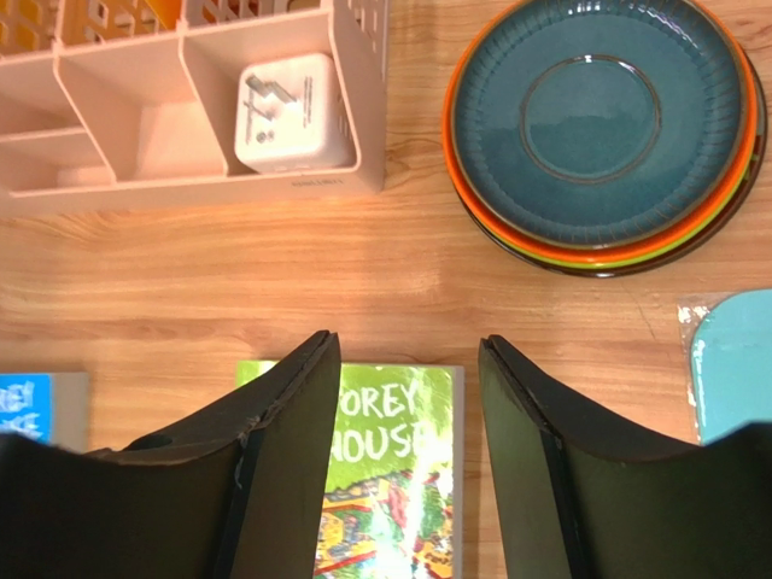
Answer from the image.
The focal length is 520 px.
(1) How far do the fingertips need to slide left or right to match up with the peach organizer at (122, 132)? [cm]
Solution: left 17.9 cm
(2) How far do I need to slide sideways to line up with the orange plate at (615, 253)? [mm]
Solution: right 101 mm
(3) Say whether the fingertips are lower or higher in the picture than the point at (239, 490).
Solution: higher
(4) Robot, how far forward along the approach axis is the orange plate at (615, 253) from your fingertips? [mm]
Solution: roughly 89 mm
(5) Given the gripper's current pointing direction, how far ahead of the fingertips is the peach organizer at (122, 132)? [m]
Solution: roughly 0.200 m
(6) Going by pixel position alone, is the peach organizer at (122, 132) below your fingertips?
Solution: no
